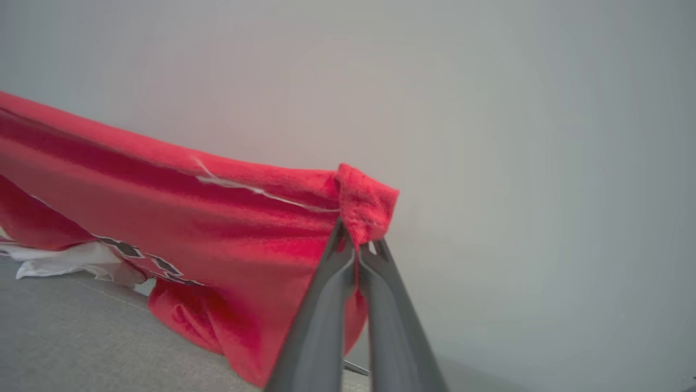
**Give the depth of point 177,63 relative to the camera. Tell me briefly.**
25.7 cm from the camera.

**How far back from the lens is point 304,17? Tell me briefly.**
About 20.3 cm.

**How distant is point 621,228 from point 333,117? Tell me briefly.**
I'd say 26.1 cm.

